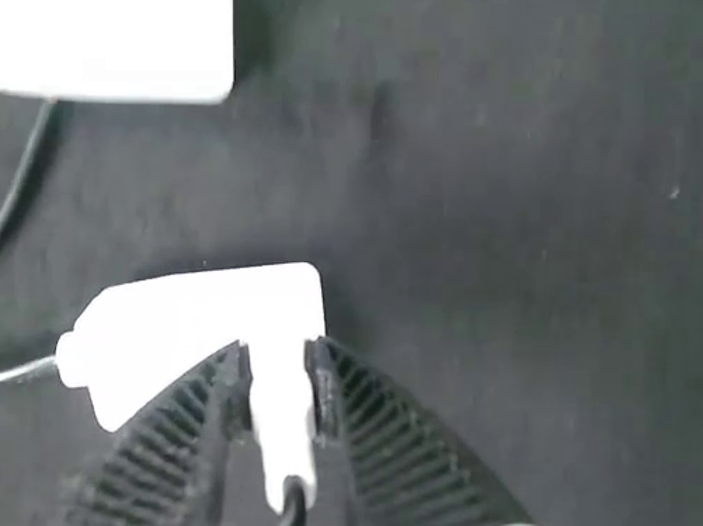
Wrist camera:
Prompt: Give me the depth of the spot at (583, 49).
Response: 141mm

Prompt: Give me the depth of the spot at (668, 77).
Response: 143mm

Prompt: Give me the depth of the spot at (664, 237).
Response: 150mm

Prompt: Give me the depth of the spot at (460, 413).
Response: 155mm

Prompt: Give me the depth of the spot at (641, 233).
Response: 149mm

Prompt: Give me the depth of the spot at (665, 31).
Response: 141mm

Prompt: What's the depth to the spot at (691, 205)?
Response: 149mm

